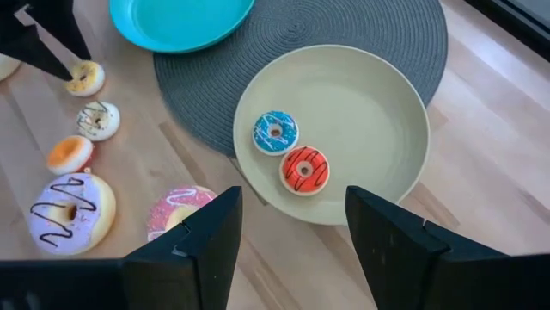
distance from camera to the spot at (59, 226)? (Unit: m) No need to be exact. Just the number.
0.28

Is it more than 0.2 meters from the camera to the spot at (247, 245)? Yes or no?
yes

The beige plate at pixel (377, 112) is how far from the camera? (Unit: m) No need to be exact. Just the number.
0.31

